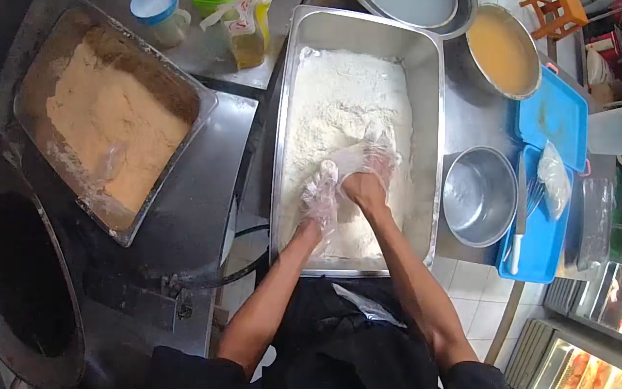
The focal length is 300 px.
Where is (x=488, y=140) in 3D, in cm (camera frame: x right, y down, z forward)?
(48.2, -15.3, 70.8)

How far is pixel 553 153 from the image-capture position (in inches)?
27.25

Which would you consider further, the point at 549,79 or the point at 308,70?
the point at 549,79

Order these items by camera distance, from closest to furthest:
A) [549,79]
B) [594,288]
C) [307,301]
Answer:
[307,301], [549,79], [594,288]

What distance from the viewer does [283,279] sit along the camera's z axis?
452mm

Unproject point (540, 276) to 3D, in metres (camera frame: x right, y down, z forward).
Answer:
(0.767, 0.275, 0.759)

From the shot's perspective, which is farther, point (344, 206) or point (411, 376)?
point (344, 206)

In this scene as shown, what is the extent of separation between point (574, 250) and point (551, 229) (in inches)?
8.29

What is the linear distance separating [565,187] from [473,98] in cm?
39.5

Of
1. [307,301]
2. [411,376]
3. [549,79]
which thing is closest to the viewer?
[411,376]

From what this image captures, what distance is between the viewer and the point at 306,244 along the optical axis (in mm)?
488

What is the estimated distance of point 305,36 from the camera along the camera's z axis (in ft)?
2.166

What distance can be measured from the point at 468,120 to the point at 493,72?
155 mm

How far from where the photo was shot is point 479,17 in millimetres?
570

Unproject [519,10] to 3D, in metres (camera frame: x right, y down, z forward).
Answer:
(1.649, -1.539, 1.644)

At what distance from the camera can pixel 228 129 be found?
24.36 inches

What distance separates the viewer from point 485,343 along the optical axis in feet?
5.366

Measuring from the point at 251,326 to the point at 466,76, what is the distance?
82.7 cm

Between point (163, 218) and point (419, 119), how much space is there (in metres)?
0.622

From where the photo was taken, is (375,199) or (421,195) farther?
(421,195)

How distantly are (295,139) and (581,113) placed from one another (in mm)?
1066

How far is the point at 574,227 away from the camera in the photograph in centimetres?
79.9

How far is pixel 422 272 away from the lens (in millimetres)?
430
